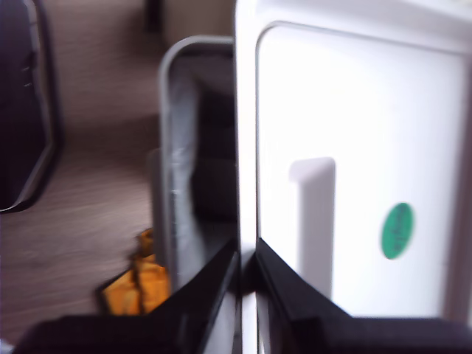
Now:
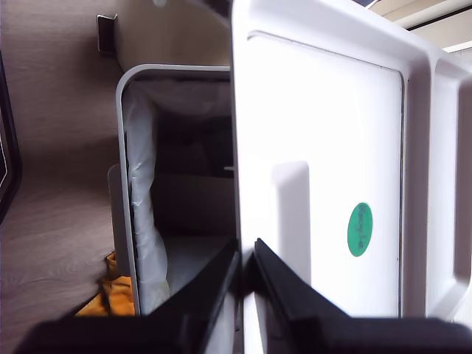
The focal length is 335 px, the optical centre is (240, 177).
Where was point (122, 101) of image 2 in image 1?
[168, 79]
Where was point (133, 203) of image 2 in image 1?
[173, 191]
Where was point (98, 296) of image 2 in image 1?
[128, 273]
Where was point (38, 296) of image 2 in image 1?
[73, 267]
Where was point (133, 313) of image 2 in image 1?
[161, 292]
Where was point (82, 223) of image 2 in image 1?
[118, 200]
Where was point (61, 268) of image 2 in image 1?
[96, 241]
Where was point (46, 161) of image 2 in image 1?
[87, 135]
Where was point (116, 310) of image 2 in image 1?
[145, 286]
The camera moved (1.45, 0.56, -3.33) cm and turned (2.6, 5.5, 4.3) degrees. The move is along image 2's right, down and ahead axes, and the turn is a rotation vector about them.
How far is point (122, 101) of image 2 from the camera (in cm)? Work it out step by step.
In image 1: (168, 79)
Lens distortion: small
With the camera's turn undone = (168, 79) rotated by (-2.6, -5.5, -4.3) degrees = (128, 100)
Shift in x = 128 - 122 = 6 px, too small to triangulate
Depth by eye ≈ 24.3 cm
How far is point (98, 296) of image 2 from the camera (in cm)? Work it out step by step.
In image 1: (128, 273)
Lens distortion: small
With the camera's turn undone = (128, 273) rotated by (-2.6, -5.5, -4.3) degrees = (98, 303)
Shift in y = 303 - 296 = 7 px, too small to triangulate
Depth by eye ≈ 88.2 cm
